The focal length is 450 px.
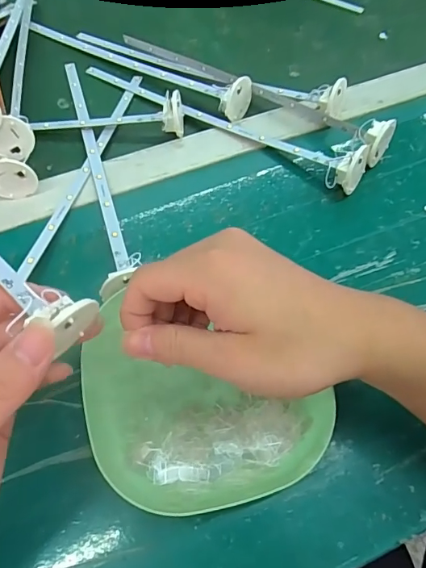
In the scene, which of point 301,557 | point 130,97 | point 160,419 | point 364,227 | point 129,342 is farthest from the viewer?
point 130,97

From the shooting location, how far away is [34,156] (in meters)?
0.397

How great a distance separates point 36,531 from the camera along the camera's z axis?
25.6 cm

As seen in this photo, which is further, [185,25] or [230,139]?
[185,25]

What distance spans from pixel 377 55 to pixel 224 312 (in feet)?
1.358

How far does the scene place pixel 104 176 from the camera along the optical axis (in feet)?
1.225

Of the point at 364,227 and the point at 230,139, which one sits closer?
the point at 364,227

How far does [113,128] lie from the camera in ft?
1.349

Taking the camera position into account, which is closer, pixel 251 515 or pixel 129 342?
pixel 129 342

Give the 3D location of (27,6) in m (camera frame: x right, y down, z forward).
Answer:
(-0.198, -0.297, 0.481)

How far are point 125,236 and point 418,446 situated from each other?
0.247 meters

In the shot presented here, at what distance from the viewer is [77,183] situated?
14.60 inches

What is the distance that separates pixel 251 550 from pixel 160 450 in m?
0.075

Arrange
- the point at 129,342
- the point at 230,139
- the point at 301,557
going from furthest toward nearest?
the point at 230,139 → the point at 301,557 → the point at 129,342

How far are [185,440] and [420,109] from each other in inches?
14.29

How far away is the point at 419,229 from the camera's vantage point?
0.355 m

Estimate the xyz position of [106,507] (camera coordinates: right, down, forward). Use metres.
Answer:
(-0.062, 0.130, 0.262)

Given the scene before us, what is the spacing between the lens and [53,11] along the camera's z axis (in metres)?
0.509

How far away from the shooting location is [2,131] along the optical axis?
330 mm

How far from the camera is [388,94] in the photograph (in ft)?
1.407

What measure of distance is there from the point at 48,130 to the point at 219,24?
237mm

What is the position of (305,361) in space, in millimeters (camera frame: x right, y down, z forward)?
(41, 34, 197)

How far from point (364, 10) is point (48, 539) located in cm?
59.4
